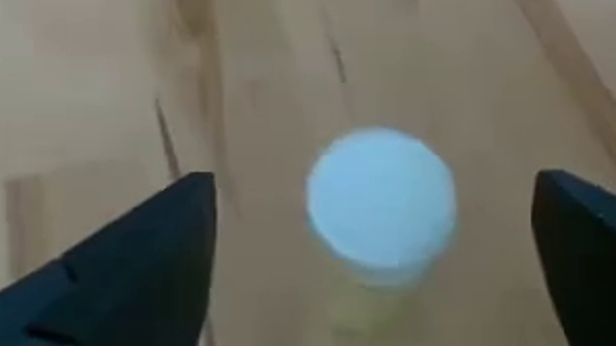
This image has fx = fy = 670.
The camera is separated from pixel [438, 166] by 120 millimeters.
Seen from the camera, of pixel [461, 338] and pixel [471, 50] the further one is pixel [471, 50].
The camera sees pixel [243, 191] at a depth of 185 millimeters.
